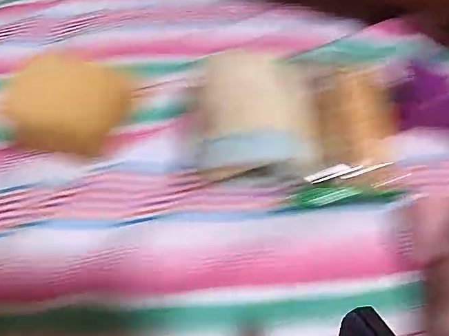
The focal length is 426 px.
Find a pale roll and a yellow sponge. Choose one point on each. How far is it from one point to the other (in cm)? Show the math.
Pale roll: pixel (253, 114), depth ≈ 18.9 cm
Yellow sponge: pixel (60, 107), depth ≈ 20.8 cm
Gap across the image ≈ 9.3 cm
Depth gap = 20.8 − 18.9 = 1.9 cm
Straight-line distance = √(gap across the image² + depth gap²) = √(9.3² + 1.9²) = 9.5 cm
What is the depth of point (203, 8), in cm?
30.9
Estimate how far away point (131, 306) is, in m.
0.18
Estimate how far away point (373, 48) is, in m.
0.25
